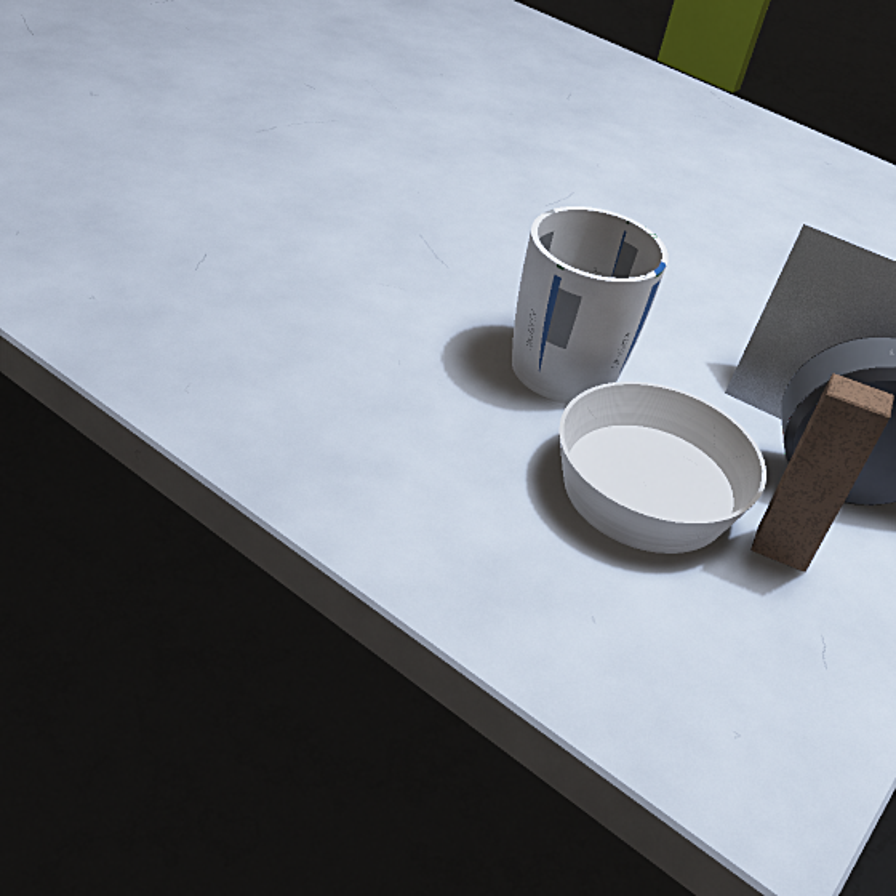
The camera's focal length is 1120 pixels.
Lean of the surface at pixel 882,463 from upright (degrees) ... 0 deg
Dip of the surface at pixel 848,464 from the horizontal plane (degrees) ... 90 deg
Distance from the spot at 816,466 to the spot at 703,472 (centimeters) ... 7.6 centimeters
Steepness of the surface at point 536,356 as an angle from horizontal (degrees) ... 84 deg
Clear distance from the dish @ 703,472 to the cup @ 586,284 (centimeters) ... 1.5 centimeters
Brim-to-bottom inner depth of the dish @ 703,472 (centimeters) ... 2.2 centimeters
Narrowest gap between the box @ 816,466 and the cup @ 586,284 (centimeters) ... 10.5 centimeters
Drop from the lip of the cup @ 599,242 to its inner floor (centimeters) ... 7.8 centimeters
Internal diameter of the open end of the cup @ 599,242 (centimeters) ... 6.5 centimeters
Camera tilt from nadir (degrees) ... 49 deg
